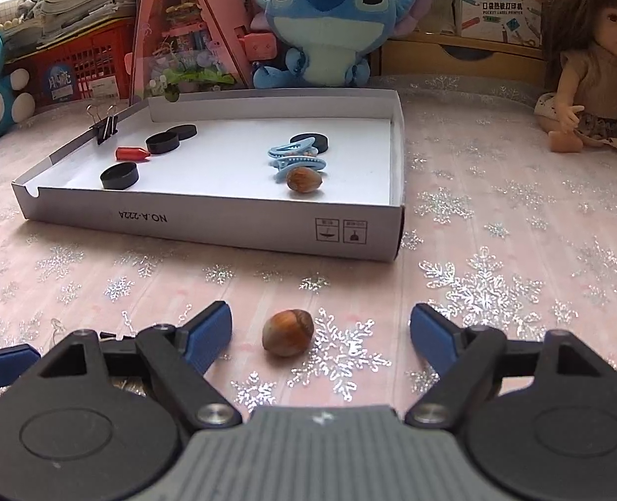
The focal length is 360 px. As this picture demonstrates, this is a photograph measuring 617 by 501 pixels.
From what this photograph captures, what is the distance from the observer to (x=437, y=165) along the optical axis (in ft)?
0.927

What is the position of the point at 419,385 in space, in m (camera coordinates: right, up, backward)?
(0.045, -0.056, -0.140)

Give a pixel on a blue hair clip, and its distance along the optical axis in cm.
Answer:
[294,150], 28.6 cm

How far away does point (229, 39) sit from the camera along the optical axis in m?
0.373

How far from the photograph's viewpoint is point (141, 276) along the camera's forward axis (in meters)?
0.195

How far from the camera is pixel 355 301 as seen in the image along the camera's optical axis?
0.587ft

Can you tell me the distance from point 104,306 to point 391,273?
15.7cm

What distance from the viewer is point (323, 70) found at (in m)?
0.362

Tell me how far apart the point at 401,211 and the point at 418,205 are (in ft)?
0.232

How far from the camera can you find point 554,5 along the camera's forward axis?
272 mm

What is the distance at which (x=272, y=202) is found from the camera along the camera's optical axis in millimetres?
185

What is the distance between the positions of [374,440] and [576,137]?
1.309ft

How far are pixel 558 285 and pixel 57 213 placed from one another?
338mm

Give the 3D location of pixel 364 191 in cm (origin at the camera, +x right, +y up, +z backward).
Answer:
(3.9, 4.1, -25.2)

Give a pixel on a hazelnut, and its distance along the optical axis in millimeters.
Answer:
(288, 332), 150 millimeters

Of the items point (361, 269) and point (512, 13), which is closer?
point (361, 269)

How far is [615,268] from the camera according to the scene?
0.173m

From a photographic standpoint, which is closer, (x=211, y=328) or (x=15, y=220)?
(x=211, y=328)

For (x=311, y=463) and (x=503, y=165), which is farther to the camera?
(x=503, y=165)
